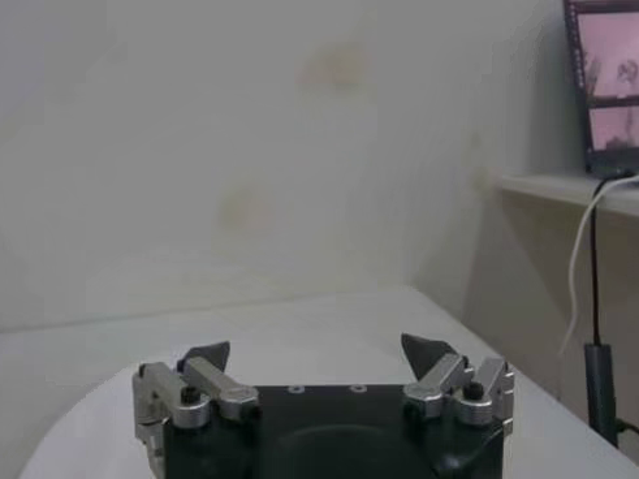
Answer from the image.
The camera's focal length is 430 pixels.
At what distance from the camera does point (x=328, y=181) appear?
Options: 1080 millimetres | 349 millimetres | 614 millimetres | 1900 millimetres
614 millimetres

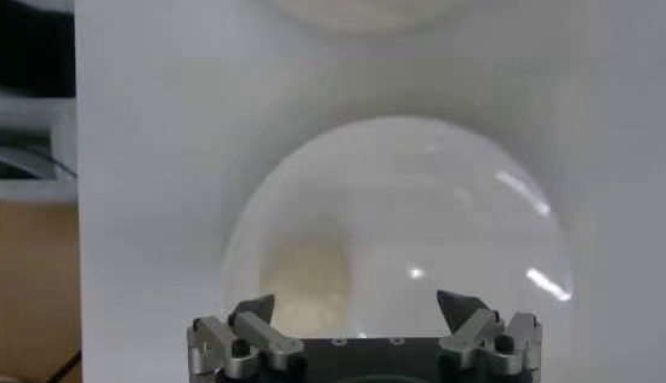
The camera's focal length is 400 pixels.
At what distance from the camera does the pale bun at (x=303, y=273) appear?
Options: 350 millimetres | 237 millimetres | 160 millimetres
350 millimetres

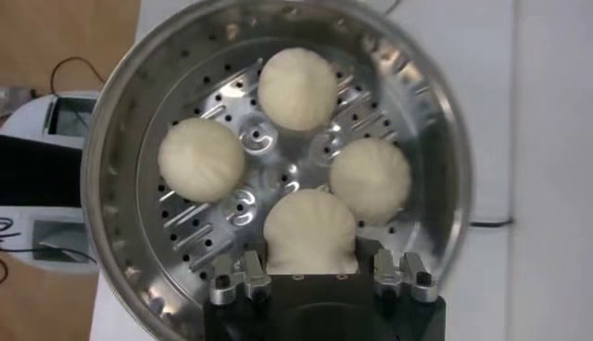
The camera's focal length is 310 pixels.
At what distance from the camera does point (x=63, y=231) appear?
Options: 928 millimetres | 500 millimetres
928 millimetres

